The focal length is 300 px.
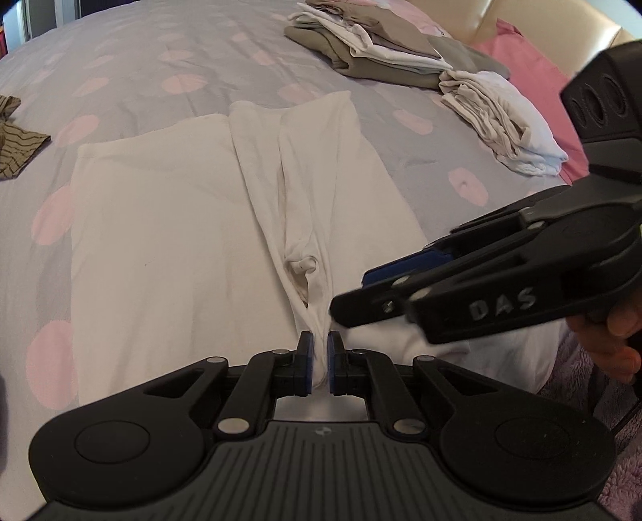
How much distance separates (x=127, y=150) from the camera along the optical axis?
0.795 feet

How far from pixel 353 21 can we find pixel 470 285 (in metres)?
0.559

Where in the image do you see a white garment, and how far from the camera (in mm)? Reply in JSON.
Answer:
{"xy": [169, 249], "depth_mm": 205}

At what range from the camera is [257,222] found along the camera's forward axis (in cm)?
23.6

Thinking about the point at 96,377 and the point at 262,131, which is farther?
the point at 262,131

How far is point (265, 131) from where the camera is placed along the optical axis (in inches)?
11.35

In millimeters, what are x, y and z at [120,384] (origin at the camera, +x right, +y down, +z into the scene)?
(-134, 78, 155)

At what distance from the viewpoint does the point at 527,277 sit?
0.223ft

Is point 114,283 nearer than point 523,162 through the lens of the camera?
Yes

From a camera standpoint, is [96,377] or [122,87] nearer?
[96,377]

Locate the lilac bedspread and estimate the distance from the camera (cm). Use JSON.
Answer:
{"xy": [161, 52], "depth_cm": 40.7}

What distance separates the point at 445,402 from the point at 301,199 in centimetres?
19.8

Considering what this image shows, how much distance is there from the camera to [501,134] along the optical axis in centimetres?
41.0

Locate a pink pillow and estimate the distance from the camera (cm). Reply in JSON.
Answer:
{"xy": [534, 72], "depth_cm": 53.5}

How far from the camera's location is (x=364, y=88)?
0.444m

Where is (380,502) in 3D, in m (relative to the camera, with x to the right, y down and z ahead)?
(0.009, 0.038, 0.037)

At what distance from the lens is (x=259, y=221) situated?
0.759 ft

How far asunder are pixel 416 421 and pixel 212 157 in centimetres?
28.8

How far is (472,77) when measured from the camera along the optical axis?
1.431 ft

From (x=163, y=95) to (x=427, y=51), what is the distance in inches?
19.29
